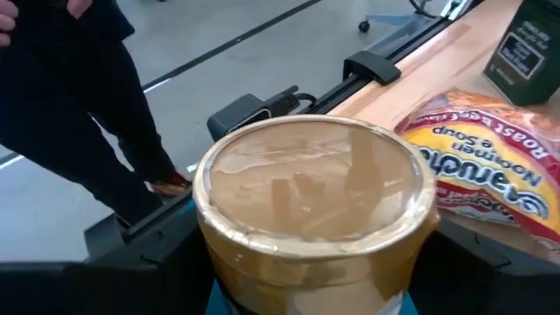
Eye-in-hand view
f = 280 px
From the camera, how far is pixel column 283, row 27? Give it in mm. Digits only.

1931

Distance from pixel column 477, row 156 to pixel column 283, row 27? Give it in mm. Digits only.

1973

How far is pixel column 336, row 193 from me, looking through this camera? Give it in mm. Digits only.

75

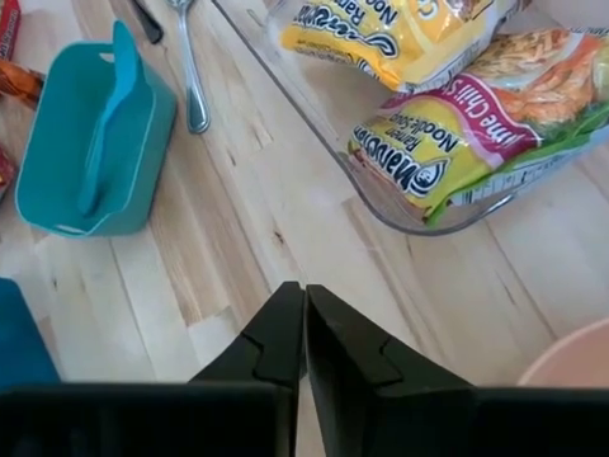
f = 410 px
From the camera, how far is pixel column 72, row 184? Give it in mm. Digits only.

363

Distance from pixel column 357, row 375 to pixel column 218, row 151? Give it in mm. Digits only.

296

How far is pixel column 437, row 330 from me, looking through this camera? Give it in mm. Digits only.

269

